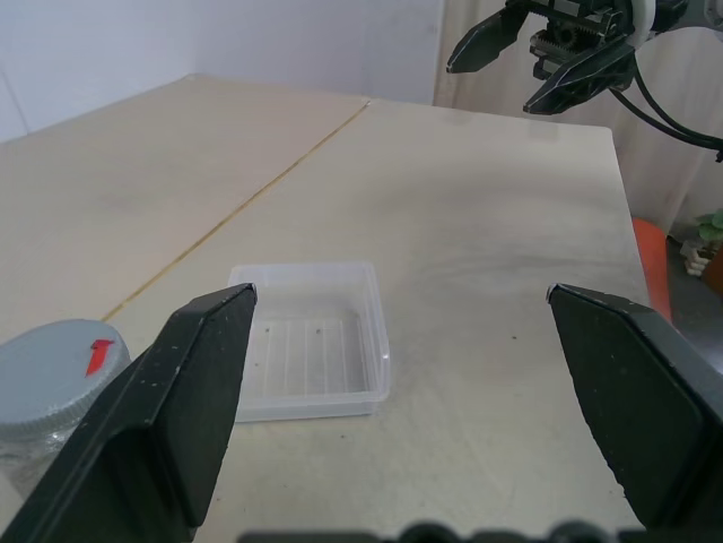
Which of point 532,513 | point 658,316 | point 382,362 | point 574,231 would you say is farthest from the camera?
point 574,231

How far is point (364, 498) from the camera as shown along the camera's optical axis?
218mm

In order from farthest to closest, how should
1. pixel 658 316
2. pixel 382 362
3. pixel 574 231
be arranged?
pixel 574 231, pixel 382 362, pixel 658 316

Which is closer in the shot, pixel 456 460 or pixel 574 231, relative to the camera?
pixel 456 460

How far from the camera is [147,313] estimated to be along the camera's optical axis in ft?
1.068

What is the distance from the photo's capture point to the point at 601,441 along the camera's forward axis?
82 millimetres

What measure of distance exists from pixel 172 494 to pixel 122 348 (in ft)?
0.409

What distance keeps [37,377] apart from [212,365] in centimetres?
11.8

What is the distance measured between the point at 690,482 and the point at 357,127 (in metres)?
0.639

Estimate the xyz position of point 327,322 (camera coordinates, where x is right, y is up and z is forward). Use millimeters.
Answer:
(-24, -34, 314)

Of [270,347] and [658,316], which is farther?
[270,347]

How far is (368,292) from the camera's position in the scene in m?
0.325

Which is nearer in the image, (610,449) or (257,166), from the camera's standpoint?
(610,449)

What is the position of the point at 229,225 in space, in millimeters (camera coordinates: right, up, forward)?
(-124, 46, 422)

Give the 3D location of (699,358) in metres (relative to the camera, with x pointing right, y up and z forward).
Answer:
(0.053, -0.013, 0.068)

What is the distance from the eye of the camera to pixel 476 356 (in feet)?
0.956

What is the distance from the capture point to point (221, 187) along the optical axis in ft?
1.591

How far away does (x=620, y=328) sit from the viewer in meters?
0.076

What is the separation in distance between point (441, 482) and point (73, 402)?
0.553 ft

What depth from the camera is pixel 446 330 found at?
311mm

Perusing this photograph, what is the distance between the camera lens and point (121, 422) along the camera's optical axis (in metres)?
0.058

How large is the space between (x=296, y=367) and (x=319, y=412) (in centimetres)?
3.9

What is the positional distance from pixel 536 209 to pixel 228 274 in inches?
12.13
